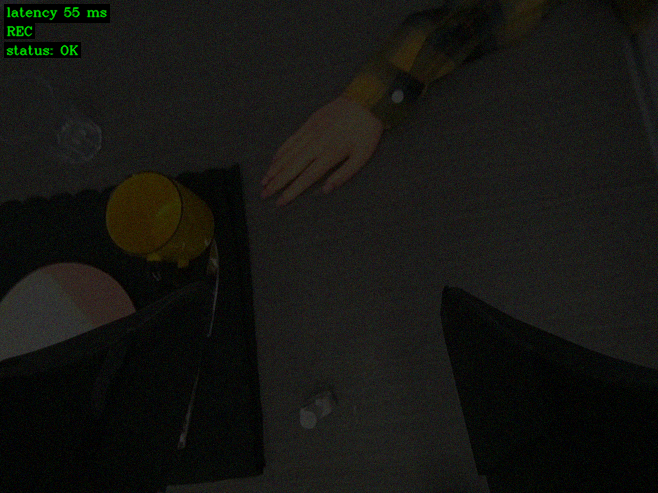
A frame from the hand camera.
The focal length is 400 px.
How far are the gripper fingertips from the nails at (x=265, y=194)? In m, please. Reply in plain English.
The straight-line distance between the gripper tips and the nails at (x=265, y=194) is 0.338 m.
